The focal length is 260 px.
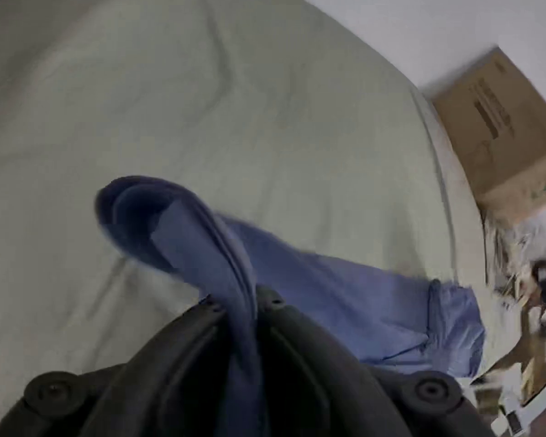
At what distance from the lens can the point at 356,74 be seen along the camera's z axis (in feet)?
1.995

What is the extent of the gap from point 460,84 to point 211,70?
1283 mm

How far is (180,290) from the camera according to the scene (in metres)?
0.203

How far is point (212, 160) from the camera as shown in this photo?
264 mm

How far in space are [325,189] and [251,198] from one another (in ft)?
0.385

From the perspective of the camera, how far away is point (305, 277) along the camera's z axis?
0.869ft

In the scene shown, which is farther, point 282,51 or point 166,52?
point 282,51

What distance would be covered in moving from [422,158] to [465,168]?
0.501 m

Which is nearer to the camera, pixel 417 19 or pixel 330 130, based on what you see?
pixel 330 130

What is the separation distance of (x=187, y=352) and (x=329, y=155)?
0.356 meters

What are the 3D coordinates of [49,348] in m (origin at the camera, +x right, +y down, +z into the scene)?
(-0.157, 0.105, 0.129)

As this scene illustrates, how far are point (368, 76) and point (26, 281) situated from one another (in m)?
0.846

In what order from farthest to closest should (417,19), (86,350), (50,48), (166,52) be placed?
1. (417,19)
2. (166,52)
3. (50,48)
4. (86,350)

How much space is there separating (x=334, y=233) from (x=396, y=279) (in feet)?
0.441

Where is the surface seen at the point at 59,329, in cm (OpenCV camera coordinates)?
(-15.3, 9.0, 13.8)

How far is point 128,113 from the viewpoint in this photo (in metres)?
0.227

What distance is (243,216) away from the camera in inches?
10.26

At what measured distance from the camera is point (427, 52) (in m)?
0.870

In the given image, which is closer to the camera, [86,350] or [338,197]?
[86,350]

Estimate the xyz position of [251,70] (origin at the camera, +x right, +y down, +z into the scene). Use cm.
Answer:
(-3.0, -23.3, 36.3)

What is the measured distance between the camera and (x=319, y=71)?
48.7 centimetres

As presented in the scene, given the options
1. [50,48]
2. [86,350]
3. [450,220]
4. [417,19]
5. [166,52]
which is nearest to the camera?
[86,350]

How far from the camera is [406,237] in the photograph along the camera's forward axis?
1.375 feet
